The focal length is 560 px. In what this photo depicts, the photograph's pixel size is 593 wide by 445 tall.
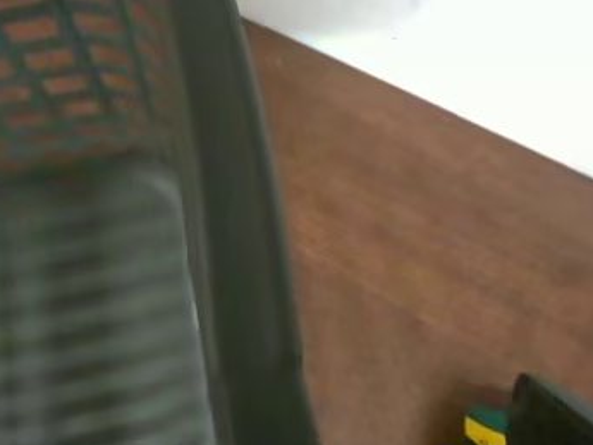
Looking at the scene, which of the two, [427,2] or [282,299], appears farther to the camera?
[427,2]

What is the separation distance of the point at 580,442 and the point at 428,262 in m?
0.32

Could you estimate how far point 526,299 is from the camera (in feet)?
1.30

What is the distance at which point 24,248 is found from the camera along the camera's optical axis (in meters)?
0.37

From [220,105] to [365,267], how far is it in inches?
11.45

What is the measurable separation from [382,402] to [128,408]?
162 millimetres

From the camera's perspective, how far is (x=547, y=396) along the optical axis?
0.09m

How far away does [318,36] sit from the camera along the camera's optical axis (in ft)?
1.41

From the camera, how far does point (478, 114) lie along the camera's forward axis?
1.383 feet

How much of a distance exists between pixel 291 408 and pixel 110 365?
0.28 meters

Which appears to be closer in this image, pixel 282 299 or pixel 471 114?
pixel 282 299

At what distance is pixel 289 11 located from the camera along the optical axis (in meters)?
0.42

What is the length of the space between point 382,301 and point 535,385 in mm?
300

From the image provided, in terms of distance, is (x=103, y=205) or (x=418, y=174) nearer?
(x=103, y=205)

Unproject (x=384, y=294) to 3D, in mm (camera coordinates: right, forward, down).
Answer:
(58, 394, 49)

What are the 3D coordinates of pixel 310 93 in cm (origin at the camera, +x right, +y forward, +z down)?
(1.0, 43.6, -10.1)

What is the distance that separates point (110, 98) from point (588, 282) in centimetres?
34.1

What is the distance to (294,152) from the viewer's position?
42.2cm

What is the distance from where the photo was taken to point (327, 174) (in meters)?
0.42

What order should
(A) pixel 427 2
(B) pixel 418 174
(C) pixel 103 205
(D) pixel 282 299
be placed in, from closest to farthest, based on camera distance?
(D) pixel 282 299 < (A) pixel 427 2 < (C) pixel 103 205 < (B) pixel 418 174

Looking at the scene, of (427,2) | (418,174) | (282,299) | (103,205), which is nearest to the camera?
(282,299)

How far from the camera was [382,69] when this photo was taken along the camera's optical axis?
0.43 m

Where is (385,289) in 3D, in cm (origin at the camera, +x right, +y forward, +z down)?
(6.0, 39.4, 4.5)
